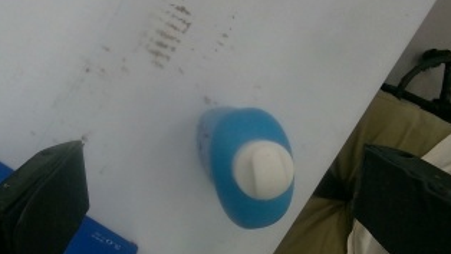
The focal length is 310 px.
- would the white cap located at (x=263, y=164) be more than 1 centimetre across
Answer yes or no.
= Yes
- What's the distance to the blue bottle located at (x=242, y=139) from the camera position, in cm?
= 18.1
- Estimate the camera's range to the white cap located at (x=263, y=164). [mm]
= 161
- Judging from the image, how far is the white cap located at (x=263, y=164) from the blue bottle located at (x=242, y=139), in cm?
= 2.5
